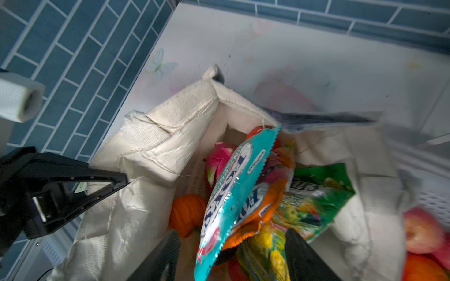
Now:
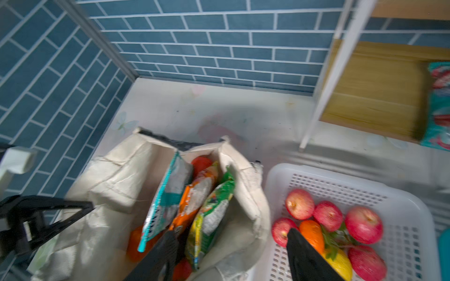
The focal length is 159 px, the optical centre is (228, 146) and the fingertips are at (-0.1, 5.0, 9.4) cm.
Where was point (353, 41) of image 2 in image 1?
out of view
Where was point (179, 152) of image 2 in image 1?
[276, 126]
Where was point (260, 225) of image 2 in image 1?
[366, 260]
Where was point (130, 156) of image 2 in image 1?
[187, 120]
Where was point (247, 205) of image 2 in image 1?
[344, 223]
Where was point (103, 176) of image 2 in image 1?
[142, 144]
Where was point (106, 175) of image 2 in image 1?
[148, 144]
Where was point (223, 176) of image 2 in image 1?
[310, 169]
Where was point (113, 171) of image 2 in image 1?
[158, 139]
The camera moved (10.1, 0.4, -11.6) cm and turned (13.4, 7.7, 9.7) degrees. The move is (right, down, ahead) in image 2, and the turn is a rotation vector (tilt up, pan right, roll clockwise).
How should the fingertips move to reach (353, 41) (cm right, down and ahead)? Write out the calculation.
In image 1: out of view, so can't triangulate
Estimated depth ≈ 17.1 cm
Right of the camera ≈ 13.4 cm
Down from the camera ≈ -10.7 cm
Offset = (right, down, depth) - fingertips = (13.4, -10.7, 17.1) - (-0.1, 5.0, 9.4) = (13.5, -15.7, 7.7) cm
Between the fingers? no
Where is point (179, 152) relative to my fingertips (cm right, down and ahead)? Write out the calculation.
In image 1: (276, 126)
Lens distortion: small
Corrected for the turn = (276, 126) rotated by (-13.4, -7.7, -9.7) degrees = (252, 158)
Shift in x = 252 - 179 = 73 px
Pixels from centre = 252 - 228 = 24 px
Depth = (focal length × move right - pixels from centre × move ahead) / shift = (159 × 10.1 - 24 × (-11.6)) / 73 = (1605.9 - (-278.4)) / 73 = 1884.3 / 73 = 25.8 cm
Right of the camera = (x - centre x) × depth / focal length = (179 - 228) × 25.8 / 159 = -8.0 cm
Down from the camera = (y - centre y) × depth / focal length = (152 - 146) × 25.8 / 159 = 1.0 cm
Offset = (right, down, depth) - fingertips = (-8.0, 1.0, 25.8) - (-0.1, 5.0, 9.4) = (-7.9, -4.0, 16.4) cm
Between the fingers? no
